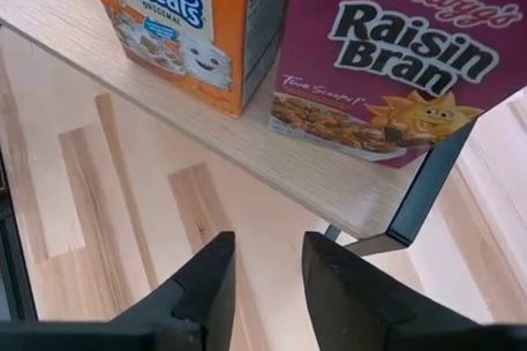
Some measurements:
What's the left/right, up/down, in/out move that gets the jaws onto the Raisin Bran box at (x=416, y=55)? 42 mm right; 52 mm up; 19 mm forward
